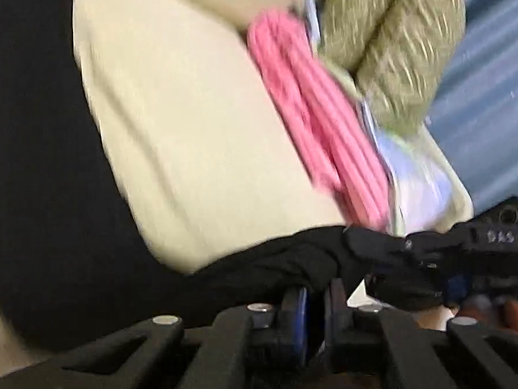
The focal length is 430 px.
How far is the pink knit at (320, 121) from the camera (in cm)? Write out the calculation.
Real size ≈ 11.2 cm
Endpoints: (290, 136), (352, 106)
Size in the image = √((352 − 290)² + (136 − 106)²) = 69 px
Depth = focal length × real size / size in the image = 430 × 11.2 / 69 = 69.8 cm
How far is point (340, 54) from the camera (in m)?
0.74
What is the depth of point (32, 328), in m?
0.18
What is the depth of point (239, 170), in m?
0.48
